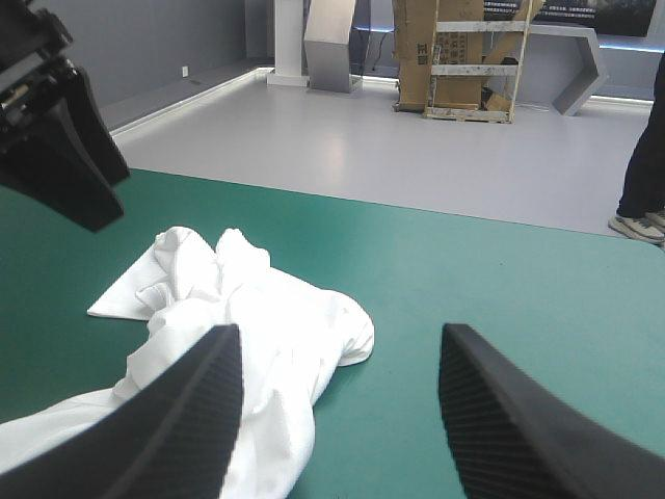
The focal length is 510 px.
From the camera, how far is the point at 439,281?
621mm

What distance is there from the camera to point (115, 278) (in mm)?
591

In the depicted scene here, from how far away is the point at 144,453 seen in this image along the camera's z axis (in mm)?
69

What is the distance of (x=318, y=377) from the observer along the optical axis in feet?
1.46

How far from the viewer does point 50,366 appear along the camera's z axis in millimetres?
456

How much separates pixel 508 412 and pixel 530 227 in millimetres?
752

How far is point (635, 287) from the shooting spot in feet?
2.07

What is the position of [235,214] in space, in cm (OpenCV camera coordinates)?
(-14.3, -1.6, 76.2)

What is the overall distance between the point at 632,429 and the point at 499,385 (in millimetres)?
421

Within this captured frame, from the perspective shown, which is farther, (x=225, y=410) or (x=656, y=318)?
(x=656, y=318)

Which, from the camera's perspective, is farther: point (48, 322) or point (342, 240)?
point (342, 240)

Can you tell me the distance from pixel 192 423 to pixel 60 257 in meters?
0.62

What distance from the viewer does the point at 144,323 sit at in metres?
0.52

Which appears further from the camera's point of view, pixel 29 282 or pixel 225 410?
pixel 29 282

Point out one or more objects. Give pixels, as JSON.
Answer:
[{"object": "T-shirt", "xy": [260, 312]}]

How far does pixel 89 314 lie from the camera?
0.53m

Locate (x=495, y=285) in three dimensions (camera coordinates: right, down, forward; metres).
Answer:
(0.197, 0.072, 0.620)
